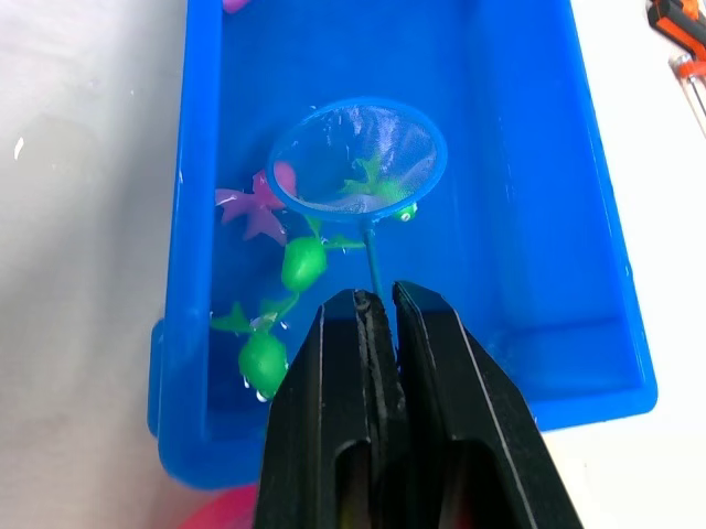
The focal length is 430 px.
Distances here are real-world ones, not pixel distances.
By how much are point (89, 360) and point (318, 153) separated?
12.2 centimetres

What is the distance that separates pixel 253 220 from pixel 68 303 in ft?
0.256

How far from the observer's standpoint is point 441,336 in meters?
0.070

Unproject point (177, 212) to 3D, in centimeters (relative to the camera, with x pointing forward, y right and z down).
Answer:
(12.1, -4.9, -1.4)

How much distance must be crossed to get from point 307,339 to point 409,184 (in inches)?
4.66

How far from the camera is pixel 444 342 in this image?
6.9cm

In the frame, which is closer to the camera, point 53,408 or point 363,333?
point 363,333

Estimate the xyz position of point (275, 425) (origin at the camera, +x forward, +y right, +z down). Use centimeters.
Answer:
(6.1, -1.1, 2.3)

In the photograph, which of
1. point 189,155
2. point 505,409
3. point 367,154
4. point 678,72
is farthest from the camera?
point 678,72

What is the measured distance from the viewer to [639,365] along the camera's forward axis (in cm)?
17.3

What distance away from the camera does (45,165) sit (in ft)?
0.574

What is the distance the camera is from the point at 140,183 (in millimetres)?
188

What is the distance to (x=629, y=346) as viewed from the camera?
6.91 inches

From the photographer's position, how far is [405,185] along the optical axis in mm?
177

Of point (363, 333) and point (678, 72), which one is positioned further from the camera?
point (678, 72)

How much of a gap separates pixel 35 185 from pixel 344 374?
173mm

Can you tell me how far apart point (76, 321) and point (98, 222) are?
0.041m

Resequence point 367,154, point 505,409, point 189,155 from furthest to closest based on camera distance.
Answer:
point 367,154 → point 189,155 → point 505,409

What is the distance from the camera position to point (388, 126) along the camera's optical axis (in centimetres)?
17.9

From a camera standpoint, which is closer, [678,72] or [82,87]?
[82,87]

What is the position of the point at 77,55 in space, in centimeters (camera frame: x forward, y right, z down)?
(19.2, -12.4, -9.3)

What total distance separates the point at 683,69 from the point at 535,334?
414 millimetres

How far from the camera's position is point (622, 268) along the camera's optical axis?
18.3cm
